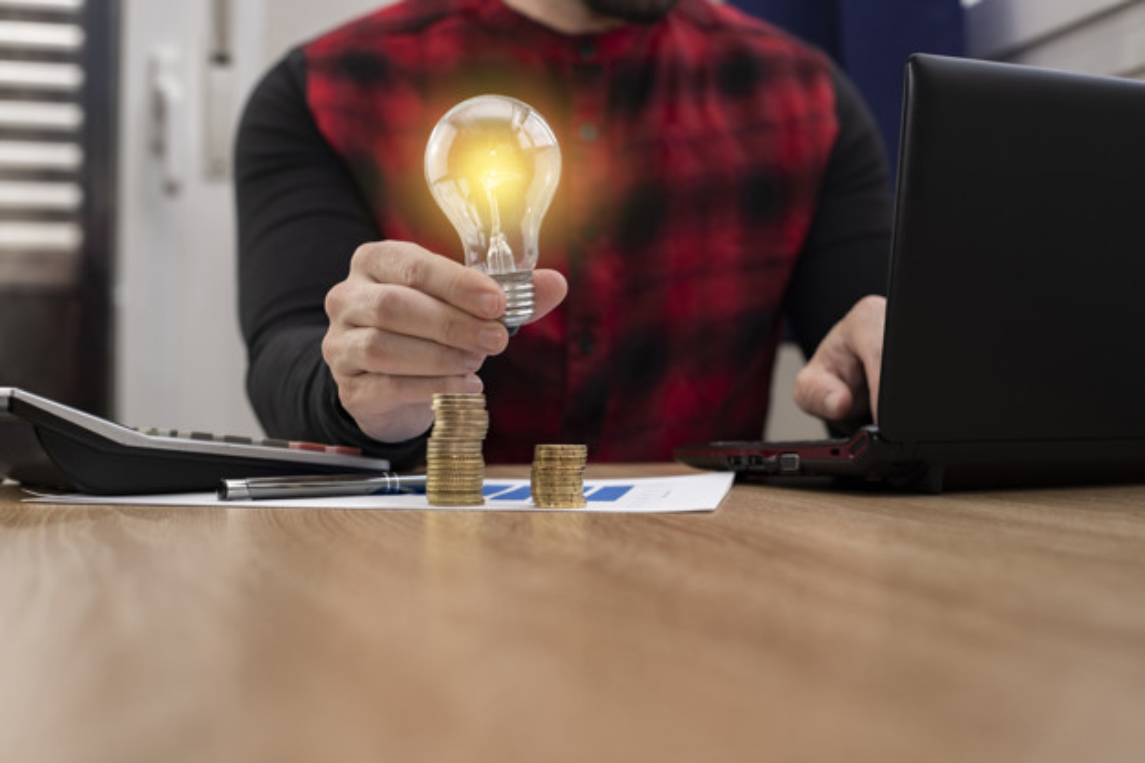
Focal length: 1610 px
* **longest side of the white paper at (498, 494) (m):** 0.30
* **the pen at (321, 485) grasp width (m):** 0.01
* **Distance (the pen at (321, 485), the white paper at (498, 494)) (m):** 0.08
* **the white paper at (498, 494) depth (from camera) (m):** 0.70
